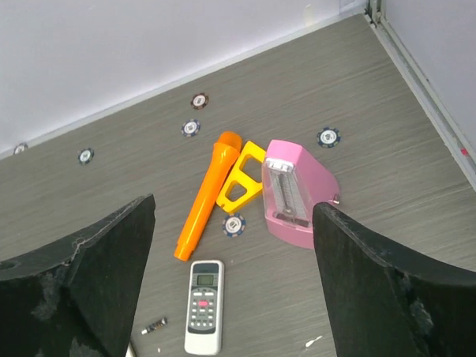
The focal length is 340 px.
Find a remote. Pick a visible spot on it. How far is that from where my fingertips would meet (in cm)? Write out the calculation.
Where the fingertips would meet: at (231, 207), depth ~ 14.9 cm
Remote: at (203, 321), depth ~ 50.4 cm
Ahead = object depth - fingertip depth = 50.4 - 14.9 = 35.5 cm
Right of the fingertips ~ -5.0 cm
Down from the fingertips ~ 20.9 cm
Total distance = sqrt(ahead**2 + right**2 + down**2) = sqrt(35.5**2 + (-5.0)**2 + 20.9**2) = 41.5 cm
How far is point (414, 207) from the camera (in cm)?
50.1
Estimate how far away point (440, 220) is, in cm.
48.2
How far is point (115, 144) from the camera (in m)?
0.74
